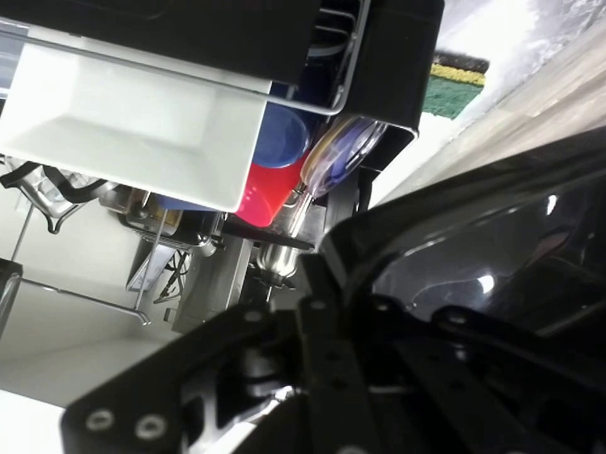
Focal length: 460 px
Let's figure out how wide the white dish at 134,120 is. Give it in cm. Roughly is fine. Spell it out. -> Eight centimetres
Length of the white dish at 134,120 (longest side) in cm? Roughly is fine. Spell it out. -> Eighteen centimetres
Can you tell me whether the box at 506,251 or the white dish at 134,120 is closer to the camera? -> The box
